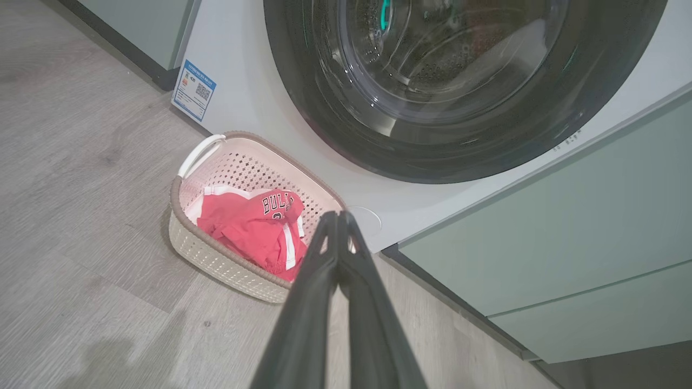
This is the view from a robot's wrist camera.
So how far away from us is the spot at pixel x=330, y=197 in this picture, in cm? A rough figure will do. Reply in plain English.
Looking through the camera, the spot at pixel x=330, y=197 is about 56 centimetres away.
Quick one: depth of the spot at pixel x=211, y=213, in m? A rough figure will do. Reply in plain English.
Along the camera's viewing axis, the spot at pixel x=211, y=213 is 0.50 metres out.
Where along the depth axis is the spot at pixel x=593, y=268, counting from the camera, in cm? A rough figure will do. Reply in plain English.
Looking through the camera, the spot at pixel x=593, y=268 is about 61 centimetres away.
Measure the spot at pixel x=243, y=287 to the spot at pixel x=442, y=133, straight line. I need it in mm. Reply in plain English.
The Euclidean distance from the spot at pixel x=243, y=287 to the spot at pixel x=442, y=133 measures 427 millimetres.
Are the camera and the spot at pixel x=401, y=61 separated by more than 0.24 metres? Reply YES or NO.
YES
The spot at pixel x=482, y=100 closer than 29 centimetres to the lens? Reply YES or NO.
NO
